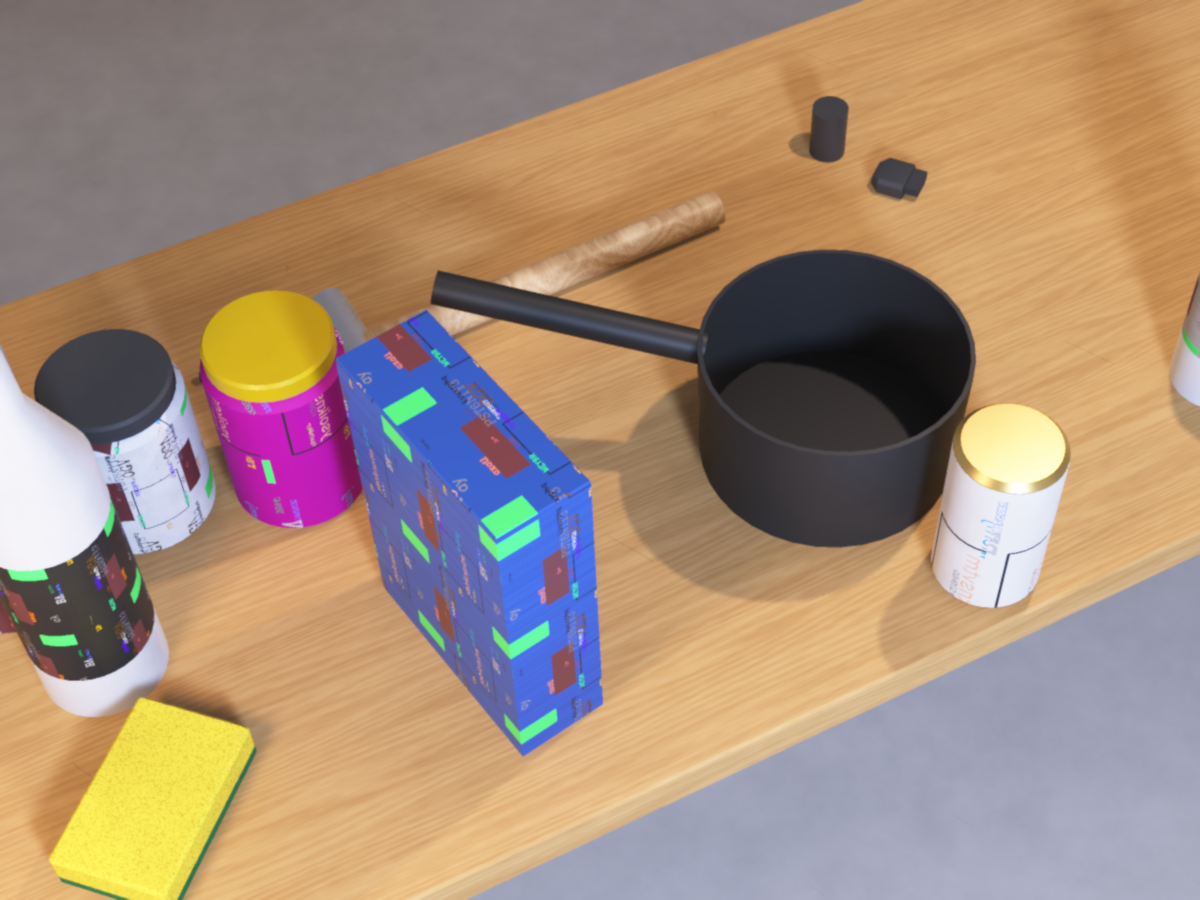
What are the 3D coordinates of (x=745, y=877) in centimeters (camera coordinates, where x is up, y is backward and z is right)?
(-41.7, -179.6, 14.2)

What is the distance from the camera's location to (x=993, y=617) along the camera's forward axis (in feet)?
3.655

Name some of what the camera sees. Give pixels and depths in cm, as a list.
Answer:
- sponge (154,804): 102.1 cm

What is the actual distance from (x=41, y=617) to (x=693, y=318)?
0.493m

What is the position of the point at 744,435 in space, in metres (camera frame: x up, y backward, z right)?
(0.009, -1.098, 0.086)

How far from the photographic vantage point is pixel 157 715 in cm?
105.7

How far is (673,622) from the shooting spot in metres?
1.119

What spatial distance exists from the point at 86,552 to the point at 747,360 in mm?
463

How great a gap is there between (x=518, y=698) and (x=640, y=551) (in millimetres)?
172

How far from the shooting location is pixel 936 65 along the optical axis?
4.716ft

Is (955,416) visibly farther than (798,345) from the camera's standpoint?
No

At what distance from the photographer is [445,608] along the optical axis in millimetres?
1041

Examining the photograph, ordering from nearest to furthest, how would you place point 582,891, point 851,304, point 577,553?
1. point 577,553
2. point 851,304
3. point 582,891

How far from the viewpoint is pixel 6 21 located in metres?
2.674

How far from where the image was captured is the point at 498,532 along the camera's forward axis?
89.9 centimetres

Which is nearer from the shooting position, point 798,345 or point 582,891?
point 798,345

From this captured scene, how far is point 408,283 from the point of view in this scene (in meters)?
1.306

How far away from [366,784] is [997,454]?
0.405 metres
